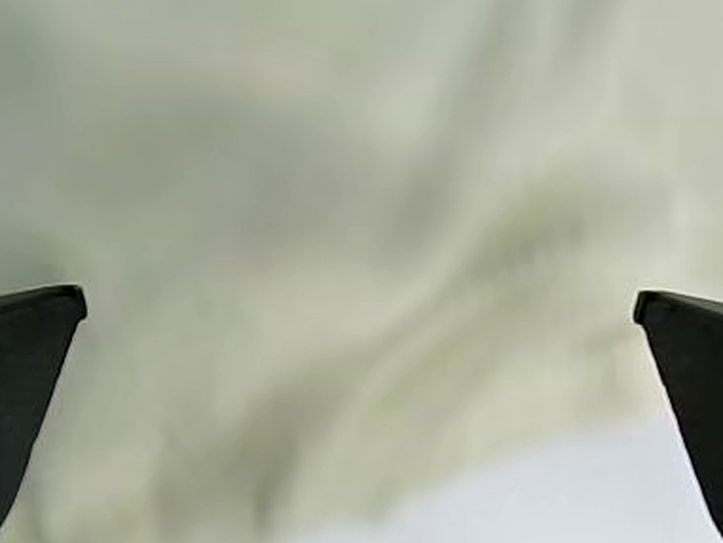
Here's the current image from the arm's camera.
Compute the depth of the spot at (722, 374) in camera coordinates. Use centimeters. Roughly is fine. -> 8 cm.
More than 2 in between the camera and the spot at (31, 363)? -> Yes.
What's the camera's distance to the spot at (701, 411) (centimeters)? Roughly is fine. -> 8 cm.
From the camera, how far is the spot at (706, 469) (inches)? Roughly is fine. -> 3 in.
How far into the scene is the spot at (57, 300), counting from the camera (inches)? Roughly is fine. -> 4 in.
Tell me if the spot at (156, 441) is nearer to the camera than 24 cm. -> Yes.
